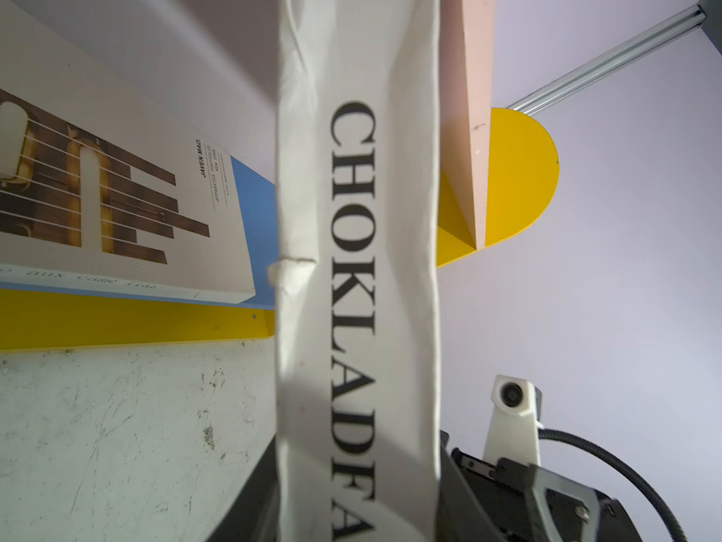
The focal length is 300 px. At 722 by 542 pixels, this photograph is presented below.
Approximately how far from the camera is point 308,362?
0.07 metres

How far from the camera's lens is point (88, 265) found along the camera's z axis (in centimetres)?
18.2

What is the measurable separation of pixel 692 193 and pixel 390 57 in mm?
793

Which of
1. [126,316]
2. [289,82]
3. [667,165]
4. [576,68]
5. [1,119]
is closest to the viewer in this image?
[289,82]

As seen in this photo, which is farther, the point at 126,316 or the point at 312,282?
the point at 126,316

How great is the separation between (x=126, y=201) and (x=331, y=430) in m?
0.24

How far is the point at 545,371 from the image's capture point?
62.1 cm

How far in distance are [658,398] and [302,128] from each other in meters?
0.77

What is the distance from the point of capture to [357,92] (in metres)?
0.07

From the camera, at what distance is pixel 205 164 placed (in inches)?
12.22

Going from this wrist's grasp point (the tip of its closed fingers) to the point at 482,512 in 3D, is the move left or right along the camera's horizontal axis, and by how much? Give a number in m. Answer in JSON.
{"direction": "right", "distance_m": 0.026}

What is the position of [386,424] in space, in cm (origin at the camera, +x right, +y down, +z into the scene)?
(0.5, 3.0, 6.4)

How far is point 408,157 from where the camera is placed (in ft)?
0.21

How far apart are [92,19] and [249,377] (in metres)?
0.46

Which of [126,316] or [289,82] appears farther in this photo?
[126,316]

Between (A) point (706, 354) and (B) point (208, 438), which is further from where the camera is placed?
(A) point (706, 354)

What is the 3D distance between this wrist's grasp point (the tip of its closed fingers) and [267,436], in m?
0.46

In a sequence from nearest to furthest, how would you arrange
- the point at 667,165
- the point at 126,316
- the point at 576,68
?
1. the point at 126,316
2. the point at 667,165
3. the point at 576,68

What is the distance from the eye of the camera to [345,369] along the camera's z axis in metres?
0.07

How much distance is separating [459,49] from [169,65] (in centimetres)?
41.7

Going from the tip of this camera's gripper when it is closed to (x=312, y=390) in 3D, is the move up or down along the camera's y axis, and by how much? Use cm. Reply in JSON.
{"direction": "up", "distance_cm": 2.5}

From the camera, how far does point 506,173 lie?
44.0 centimetres

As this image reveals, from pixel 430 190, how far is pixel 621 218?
29.05 inches

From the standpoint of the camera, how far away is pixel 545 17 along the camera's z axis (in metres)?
0.50

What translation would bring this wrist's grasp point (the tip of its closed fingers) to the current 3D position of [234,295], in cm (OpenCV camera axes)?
(-12.2, -2.7, 19.8)

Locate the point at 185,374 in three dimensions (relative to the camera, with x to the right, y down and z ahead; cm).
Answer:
(-23.0, 12.6, 39.7)

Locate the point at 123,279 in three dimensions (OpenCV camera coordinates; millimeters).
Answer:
(-157, 5, 199)
